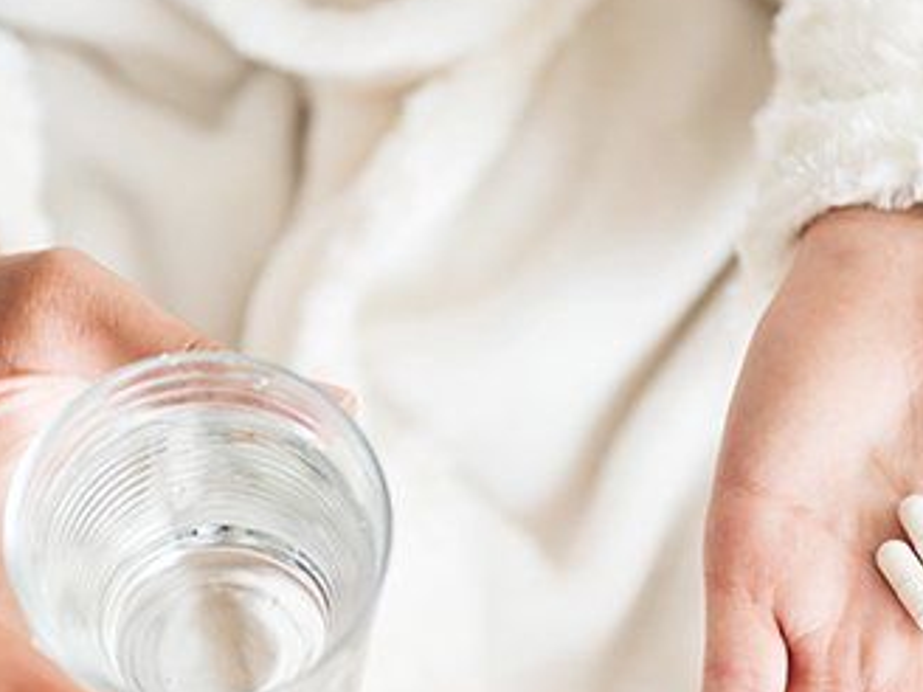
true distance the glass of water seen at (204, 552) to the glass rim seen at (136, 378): 6.2 cm
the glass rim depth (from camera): 53.9 cm
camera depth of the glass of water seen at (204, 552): 59.2 cm
